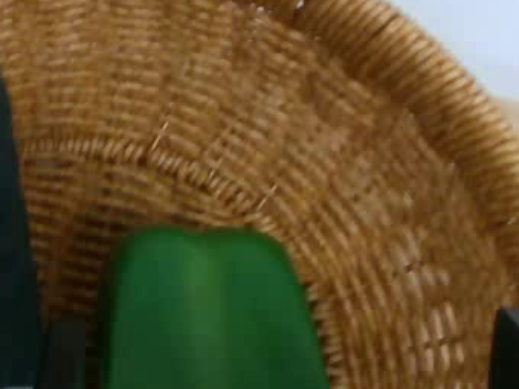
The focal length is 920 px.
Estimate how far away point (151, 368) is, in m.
0.221
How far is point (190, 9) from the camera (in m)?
0.264
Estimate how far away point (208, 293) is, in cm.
22.6
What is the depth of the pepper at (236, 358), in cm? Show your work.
Physical size: about 5.4 cm
Edges: (99, 358), (324, 358)
Apparent size = 324 - 99 = 225 px
Depth = focal length * physical size / apparent size = 920 * 5.4 / 225 = 22.1 cm
